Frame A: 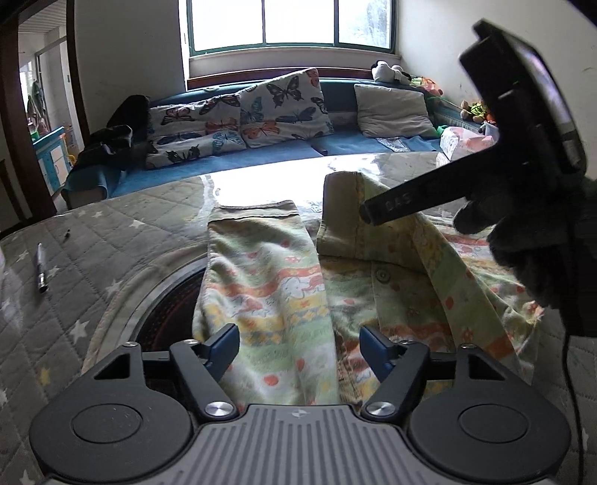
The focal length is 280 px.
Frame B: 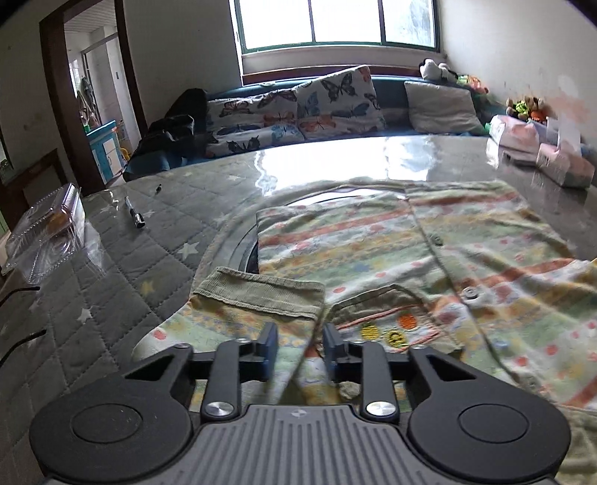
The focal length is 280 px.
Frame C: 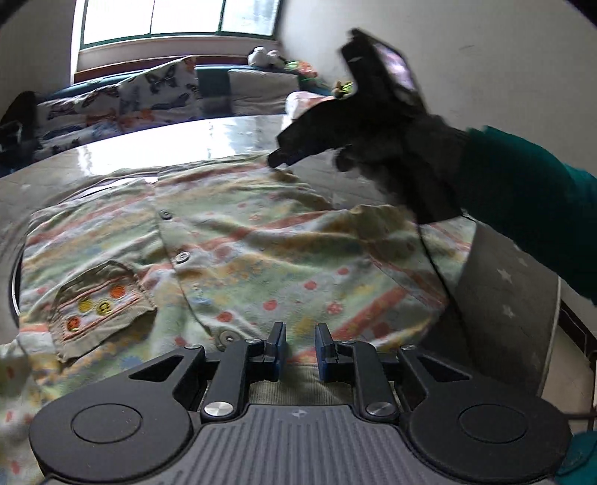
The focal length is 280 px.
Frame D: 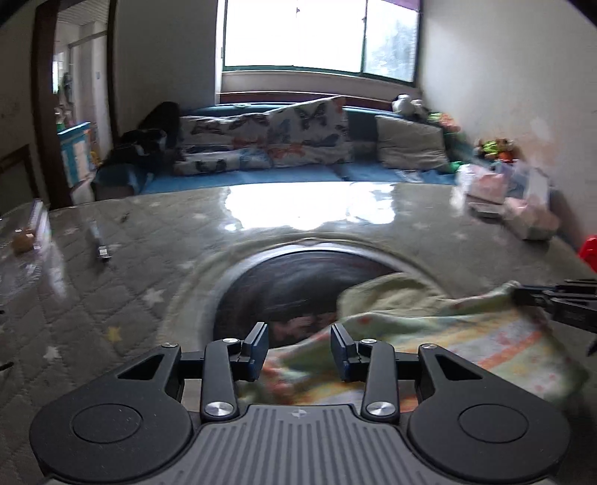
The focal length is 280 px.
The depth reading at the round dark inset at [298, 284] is 0.29 metres.
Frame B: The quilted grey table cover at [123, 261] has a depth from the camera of 0.27 metres.
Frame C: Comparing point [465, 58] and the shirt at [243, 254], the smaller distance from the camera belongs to the shirt at [243, 254].
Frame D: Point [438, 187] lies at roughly 0.58 metres from the camera.
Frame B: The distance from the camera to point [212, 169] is 0.45 metres.
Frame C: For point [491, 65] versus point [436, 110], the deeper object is point [436, 110].
